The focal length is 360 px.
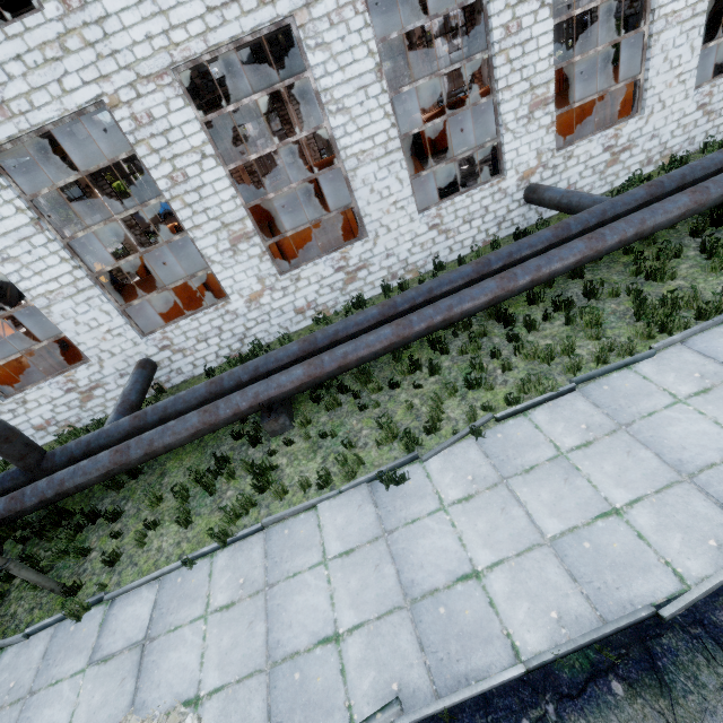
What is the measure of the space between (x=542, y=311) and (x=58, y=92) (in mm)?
11482

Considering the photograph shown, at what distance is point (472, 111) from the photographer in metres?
22.0

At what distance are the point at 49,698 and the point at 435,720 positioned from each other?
579 centimetres

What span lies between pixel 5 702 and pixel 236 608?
3928 millimetres

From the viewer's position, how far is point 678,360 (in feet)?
20.1

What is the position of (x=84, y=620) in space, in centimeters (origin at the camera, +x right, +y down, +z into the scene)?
(-476, 445, 620)

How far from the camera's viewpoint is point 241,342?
11539 mm

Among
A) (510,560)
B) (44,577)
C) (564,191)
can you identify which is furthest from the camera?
(564,191)

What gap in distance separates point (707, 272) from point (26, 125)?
48.0ft

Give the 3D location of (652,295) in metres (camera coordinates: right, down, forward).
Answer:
(6.03, -1.37, 7.50)

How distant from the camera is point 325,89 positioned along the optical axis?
28.4 ft

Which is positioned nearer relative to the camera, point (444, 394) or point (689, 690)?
point (689, 690)

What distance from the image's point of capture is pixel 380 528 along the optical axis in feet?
18.5

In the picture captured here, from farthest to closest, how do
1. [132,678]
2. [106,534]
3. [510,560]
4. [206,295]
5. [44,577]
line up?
[206,295]
[106,534]
[44,577]
[132,678]
[510,560]

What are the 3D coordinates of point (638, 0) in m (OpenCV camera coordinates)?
(17.31, -22.53, 22.56)

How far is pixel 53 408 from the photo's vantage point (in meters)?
11.2

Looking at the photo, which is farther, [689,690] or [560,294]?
[560,294]

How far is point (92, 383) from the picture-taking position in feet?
36.3

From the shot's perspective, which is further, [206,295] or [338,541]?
[206,295]

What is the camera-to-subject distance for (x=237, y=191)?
9.45 meters

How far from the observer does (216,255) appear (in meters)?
10.0

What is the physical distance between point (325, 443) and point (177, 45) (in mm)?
8952

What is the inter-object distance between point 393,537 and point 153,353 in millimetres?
9280
